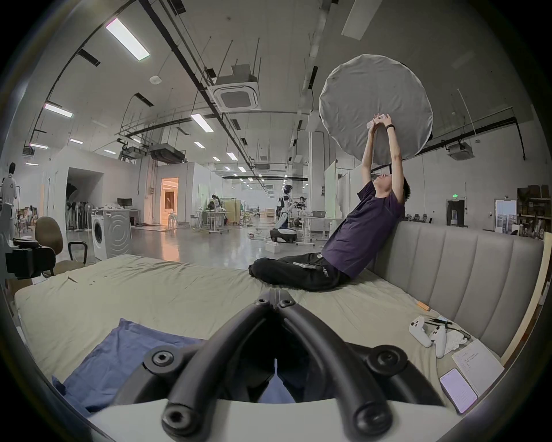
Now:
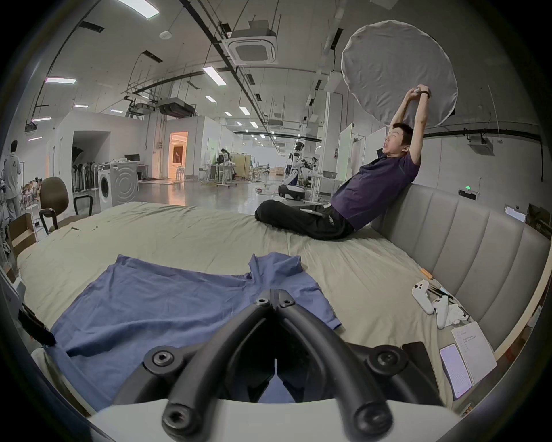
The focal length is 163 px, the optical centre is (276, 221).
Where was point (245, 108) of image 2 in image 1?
[233, 153]
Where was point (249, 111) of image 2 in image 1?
[236, 156]
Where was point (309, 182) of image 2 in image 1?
[299, 222]
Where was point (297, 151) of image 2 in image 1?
[285, 194]
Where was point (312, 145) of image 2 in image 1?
[299, 184]
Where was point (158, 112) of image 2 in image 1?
[150, 158]
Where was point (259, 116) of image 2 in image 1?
[246, 161]
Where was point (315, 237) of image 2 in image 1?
[310, 290]
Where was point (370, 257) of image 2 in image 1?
[365, 303]
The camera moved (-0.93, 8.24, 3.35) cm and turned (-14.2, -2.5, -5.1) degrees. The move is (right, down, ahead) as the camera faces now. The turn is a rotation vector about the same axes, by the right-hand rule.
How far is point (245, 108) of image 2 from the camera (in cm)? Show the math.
Same point in image 1: (233, 153)
Lens distortion: too large to triangulate
Depth ≈ 624.4 cm
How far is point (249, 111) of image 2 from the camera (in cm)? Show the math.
Same point in image 1: (236, 156)
Lens distortion: too large to triangulate
Depth ≈ 639.8 cm
